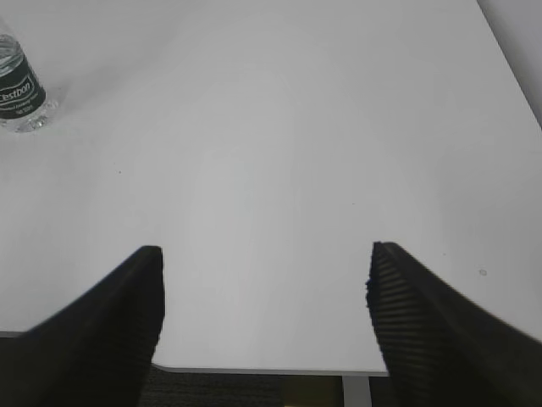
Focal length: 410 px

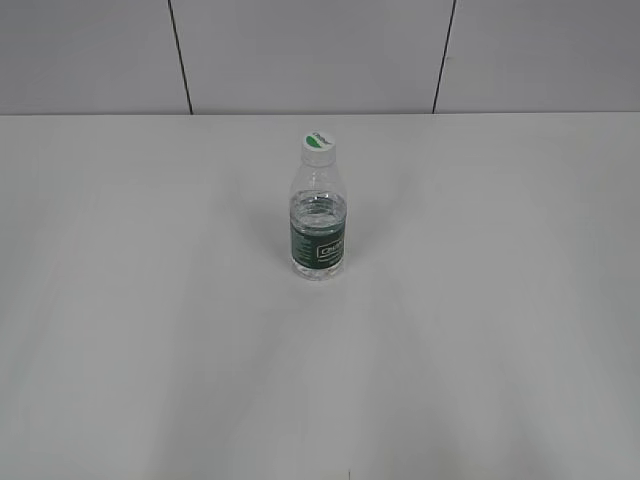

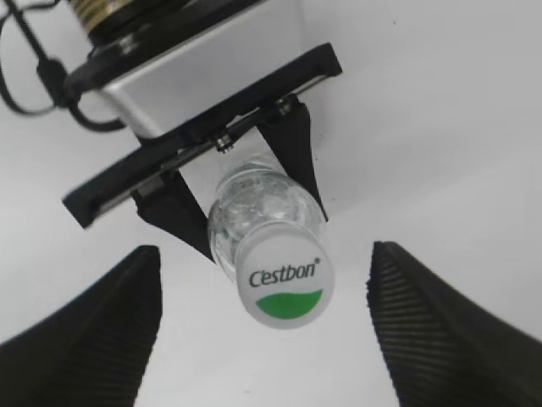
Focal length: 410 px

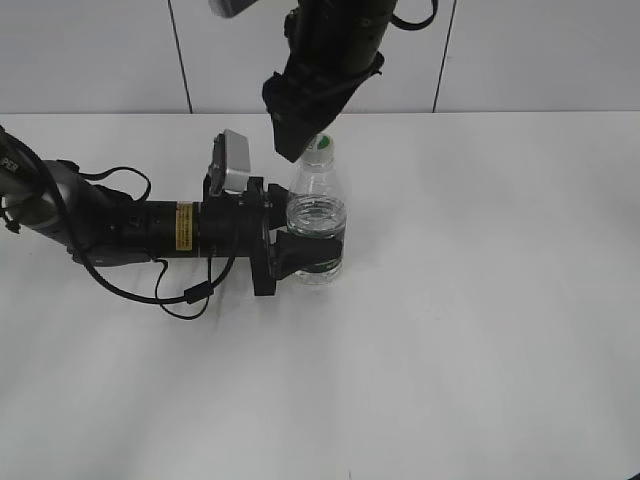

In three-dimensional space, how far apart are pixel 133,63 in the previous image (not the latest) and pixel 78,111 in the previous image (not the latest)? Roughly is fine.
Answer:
~11 cm
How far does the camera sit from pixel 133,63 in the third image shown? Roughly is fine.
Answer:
~13 cm
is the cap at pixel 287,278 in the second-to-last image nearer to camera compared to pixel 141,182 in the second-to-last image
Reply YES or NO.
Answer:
YES
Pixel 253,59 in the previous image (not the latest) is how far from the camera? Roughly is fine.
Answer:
~14 cm
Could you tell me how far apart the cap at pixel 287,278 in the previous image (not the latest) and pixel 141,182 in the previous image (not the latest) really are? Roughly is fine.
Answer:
~12 cm
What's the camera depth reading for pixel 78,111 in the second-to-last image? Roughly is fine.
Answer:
~22 cm
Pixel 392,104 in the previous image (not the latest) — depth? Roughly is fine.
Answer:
~30 cm
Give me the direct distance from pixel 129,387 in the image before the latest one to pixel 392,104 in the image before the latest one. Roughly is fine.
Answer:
~26 cm
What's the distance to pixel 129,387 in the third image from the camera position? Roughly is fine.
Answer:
~10 cm
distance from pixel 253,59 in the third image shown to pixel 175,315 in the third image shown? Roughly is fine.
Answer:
~22 cm
